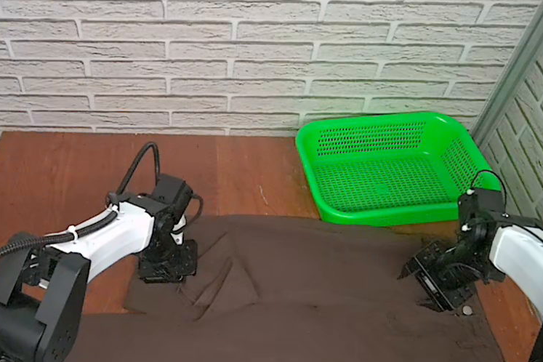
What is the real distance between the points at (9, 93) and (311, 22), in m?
0.673
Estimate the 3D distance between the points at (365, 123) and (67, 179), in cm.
70.3
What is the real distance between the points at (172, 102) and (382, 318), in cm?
63.7
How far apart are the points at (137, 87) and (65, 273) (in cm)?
70.9
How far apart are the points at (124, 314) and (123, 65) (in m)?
0.524
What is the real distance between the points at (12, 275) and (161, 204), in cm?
25.3
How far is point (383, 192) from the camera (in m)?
1.153
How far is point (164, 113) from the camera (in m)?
1.226
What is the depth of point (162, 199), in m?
0.821
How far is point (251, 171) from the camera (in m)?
1.200
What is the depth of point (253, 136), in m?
1.249
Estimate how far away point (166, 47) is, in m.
1.097
